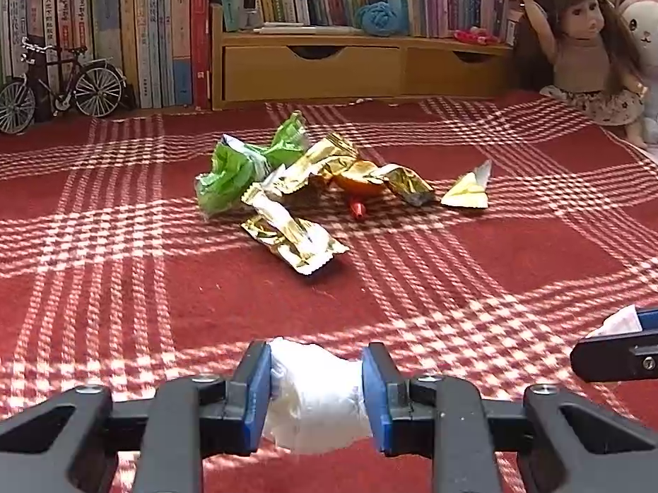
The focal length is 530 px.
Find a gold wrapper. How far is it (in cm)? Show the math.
Pixel: (302, 242)
Endpoints: (272, 252), (298, 218)
Span in pixels = √((298 − 272)² + (252 − 218)²) = 43 px
Actual span ≈ 2.7 cm
Distance = focal length × actual span / span in pixels = 530 × 2.7 / 43 = 33.3 cm
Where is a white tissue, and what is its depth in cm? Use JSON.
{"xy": [317, 414], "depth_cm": 13.5}
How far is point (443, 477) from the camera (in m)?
0.07
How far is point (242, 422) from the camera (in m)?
0.10
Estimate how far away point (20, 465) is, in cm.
6.1
